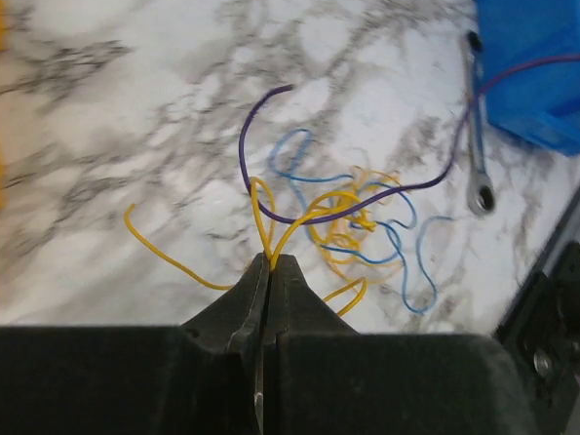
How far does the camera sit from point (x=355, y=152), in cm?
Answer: 33.4 cm
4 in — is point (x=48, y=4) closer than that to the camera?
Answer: no
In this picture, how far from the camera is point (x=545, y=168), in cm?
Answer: 50.4 cm
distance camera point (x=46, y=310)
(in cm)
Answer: 20.0 cm
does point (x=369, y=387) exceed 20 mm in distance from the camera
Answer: yes
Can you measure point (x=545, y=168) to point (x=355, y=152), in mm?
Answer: 333 mm
